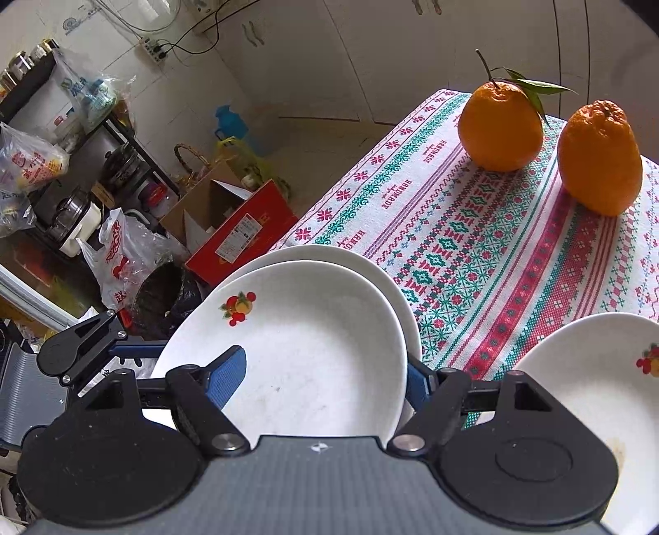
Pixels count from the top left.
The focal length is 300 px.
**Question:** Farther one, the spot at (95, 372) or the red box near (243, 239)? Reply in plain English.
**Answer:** The red box near (243, 239) lies farther out.

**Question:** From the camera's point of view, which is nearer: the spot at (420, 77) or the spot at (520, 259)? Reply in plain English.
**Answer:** The spot at (520, 259) is closer.

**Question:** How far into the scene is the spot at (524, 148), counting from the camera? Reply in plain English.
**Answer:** The spot at (524, 148) sits about 19.1 cm away.

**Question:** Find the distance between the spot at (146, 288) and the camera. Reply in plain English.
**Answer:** 90.6 cm or so.

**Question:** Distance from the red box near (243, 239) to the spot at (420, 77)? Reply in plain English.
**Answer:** Straight line: 77.9 cm.

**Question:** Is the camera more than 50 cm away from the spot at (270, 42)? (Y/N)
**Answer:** Y

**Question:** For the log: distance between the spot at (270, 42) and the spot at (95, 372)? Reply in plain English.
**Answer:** That's roughly 140.8 cm.

